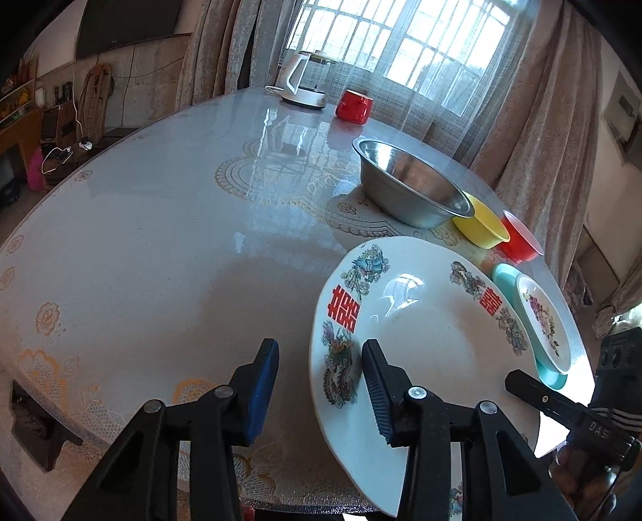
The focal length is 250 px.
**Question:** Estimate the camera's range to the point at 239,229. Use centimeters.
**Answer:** 18.6 centimeters

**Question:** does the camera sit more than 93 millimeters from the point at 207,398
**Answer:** no

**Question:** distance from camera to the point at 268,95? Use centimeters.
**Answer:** 58.2 centimeters

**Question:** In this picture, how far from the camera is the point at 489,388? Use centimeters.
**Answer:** 14.7 centimeters

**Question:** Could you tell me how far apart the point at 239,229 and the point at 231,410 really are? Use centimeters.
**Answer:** 14.8 centimeters

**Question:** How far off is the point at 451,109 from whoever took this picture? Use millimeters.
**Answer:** 850 millimeters

